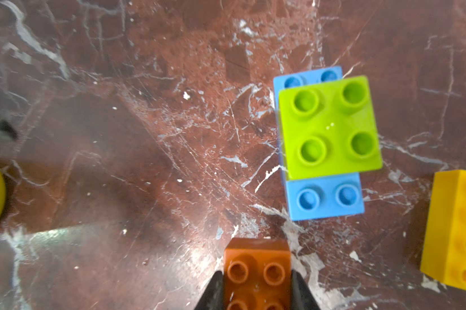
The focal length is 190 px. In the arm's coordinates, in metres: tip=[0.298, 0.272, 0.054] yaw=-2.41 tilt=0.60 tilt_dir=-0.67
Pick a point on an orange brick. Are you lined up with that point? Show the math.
Orange brick: at (257, 259)
Spot straight below the gripper: (257, 279)
Error right in the picture ≈ 0.001 m
Error up in the picture ≈ 0.011 m
Picture right, in the arm's axes = (cos(yaw), sin(yaw)) = (cos(-2.41), sin(-2.41)) = (-0.744, -0.668)
Picture up, in the arm's axes = (-sin(yaw), cos(yaw)) = (0.668, -0.744)
Move = error right · picture right + error up · picture up = 0.001 · (-0.744, -0.668) + 0.011 · (0.668, -0.744) = (0.007, -0.009) m
Target = tip + move = (0.298, 0.272) + (0.007, -0.009) = (0.305, 0.263) m
Length of the move = √(0.007² + (-0.009)²) = 0.011 m
Lined up (within 0.02 m)? 0.011 < 0.02, so yes
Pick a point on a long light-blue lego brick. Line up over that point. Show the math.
Long light-blue lego brick: at (325, 196)
Spot straight below the gripper: (257, 279)
Error right in the picture ≈ 0.031 m
Error up in the picture ≈ 0.038 m
Picture right, in the arm's axes = (cos(yaw), sin(yaw)) = (cos(-2.41), sin(-2.41)) = (-0.744, -0.668)
Picture up, in the arm's axes = (-sin(yaw), cos(yaw)) = (0.668, -0.744)
Move = error right · picture right + error up · picture up = 0.031 · (-0.744, -0.668) + 0.038 · (0.668, -0.744) = (0.002, -0.049) m
Target = tip + move = (0.298, 0.272) + (0.002, -0.049) = (0.300, 0.223) m
Length of the move = √(0.002² + (-0.049)²) = 0.049 m
Lined up before moving (within 0.02 m)? 0.049 ≥ 0.02, so no
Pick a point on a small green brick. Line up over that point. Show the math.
Small green brick: at (330, 139)
Spot straight below the gripper: (257, 279)
Error right in the picture ≈ 0.029 m
Error up in the picture ≈ 0.056 m
Picture right, in the arm's axes = (cos(yaw), sin(yaw)) = (cos(-2.41), sin(-2.41)) = (-0.744, -0.668)
Picture up, in the arm's axes = (-sin(yaw), cos(yaw)) = (0.668, -0.744)
Move = error right · picture right + error up · picture up = 0.029 · (-0.744, -0.668) + 0.056 · (0.668, -0.744) = (0.016, -0.061) m
Target = tip + move = (0.298, 0.272) + (0.016, -0.061) = (0.314, 0.211) m
Length of the move = √(0.016² + (-0.061)²) = 0.063 m
Lined up before moving (within 0.02 m)? 0.063 ≥ 0.02, so no
